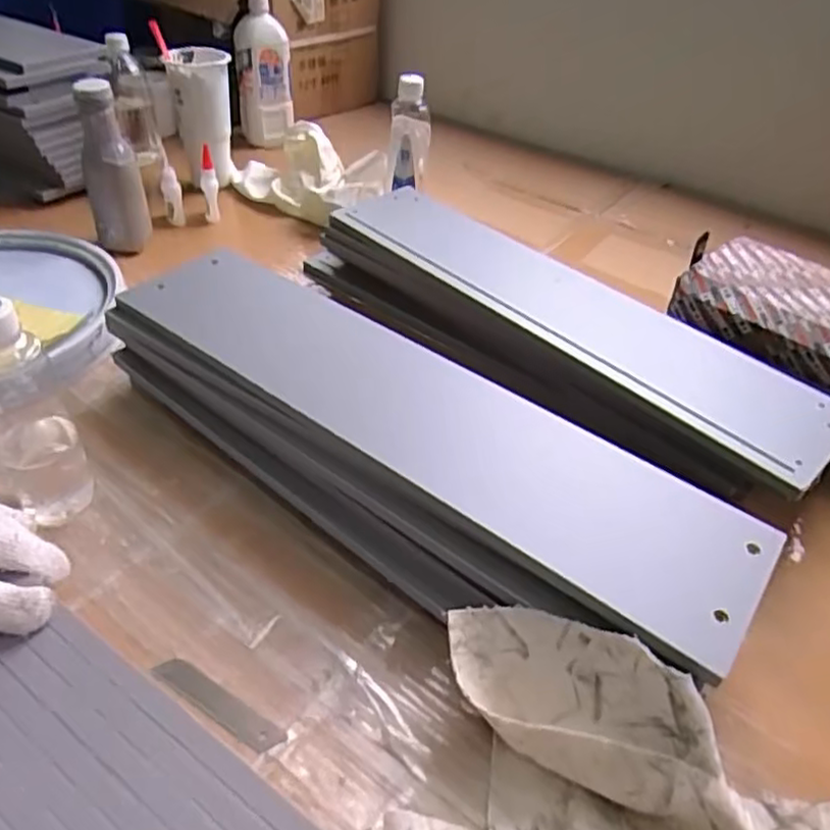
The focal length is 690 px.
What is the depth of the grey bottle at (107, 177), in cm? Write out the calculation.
Endpoints: (89, 77), (130, 254)
Real size ≈ 21.8 cm
Apparent size = sqrt((130 - 89)^2 + (254 - 77)^2) = 182 px
Distance = focal length * real size / apparent size = 690 * 21.8 / 182 = 82.6 cm
